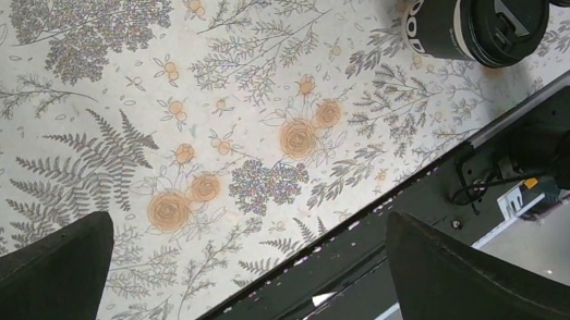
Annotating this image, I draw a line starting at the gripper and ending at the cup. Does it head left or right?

right

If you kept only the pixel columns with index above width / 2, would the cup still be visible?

yes

